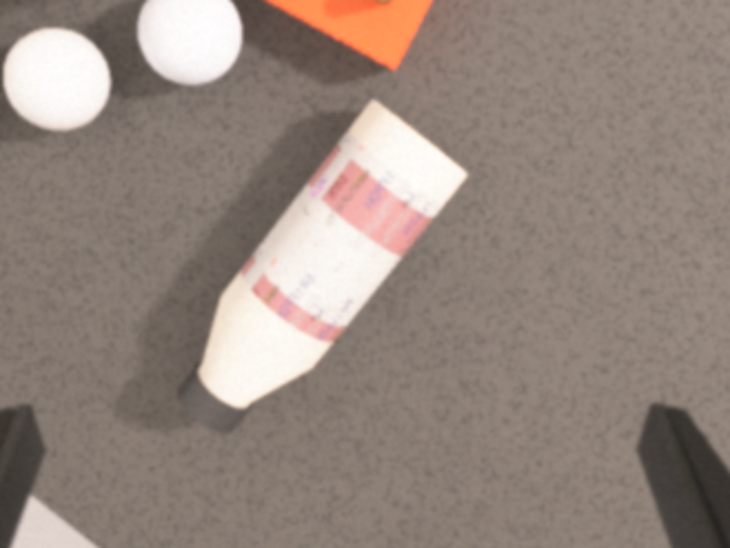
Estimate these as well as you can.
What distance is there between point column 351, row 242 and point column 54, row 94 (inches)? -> 5.0 in.
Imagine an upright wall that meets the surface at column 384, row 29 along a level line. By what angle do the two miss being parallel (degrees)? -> 90°.
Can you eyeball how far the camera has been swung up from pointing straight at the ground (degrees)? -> 13°.
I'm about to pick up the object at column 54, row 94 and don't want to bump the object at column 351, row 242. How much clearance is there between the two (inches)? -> 3.3 in.
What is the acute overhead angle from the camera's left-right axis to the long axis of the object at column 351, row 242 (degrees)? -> 52°.
